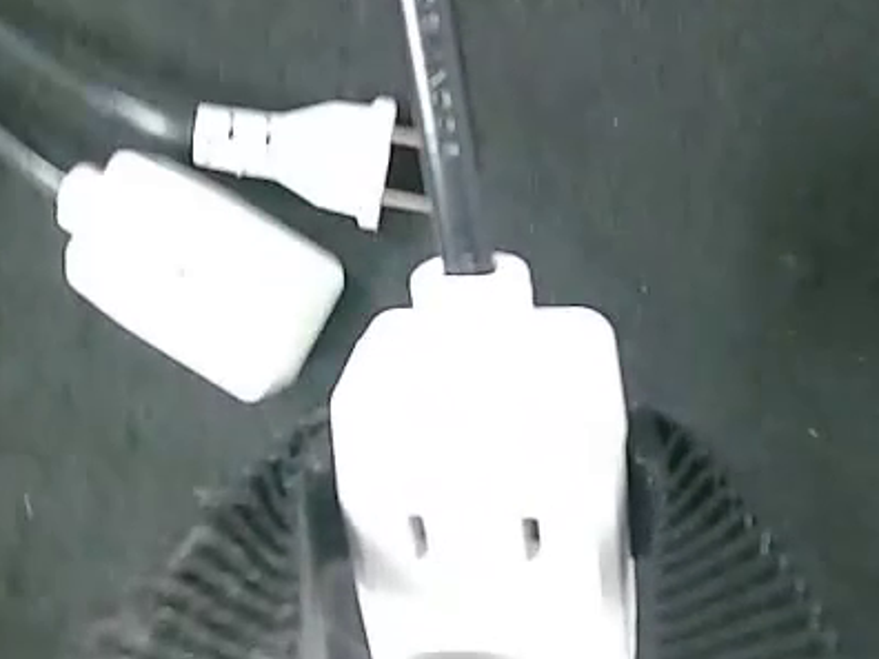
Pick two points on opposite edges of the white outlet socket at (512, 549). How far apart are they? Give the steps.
Real span ~ 3.2 cm
Endpoints: (352, 557), (629, 544)
Span in pixels = sqrt((629 - 352)**2 + (557 - 544)**2) = 277 px
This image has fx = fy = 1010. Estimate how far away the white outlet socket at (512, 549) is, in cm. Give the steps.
Depth = focal length * real span / span in pixels = 1010 * 3.2 / 277 = 11.7 cm
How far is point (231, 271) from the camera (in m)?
0.19
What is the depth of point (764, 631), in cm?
9.1
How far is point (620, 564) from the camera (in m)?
0.12
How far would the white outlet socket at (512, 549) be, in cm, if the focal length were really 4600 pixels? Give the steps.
Depth = focal length * real span / span in pixels = 4600 * 3.2 / 277 = 53.1 cm
